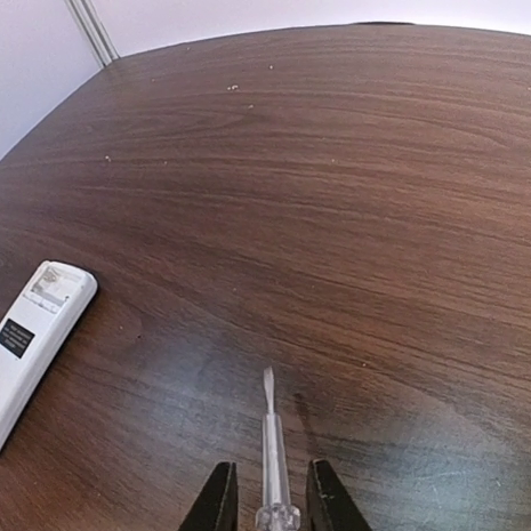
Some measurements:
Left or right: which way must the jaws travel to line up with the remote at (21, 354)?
left
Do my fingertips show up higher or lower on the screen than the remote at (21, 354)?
lower
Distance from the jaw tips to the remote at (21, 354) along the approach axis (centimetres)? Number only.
9.0
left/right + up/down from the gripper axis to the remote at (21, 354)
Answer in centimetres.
14.2 left, then 3.2 down
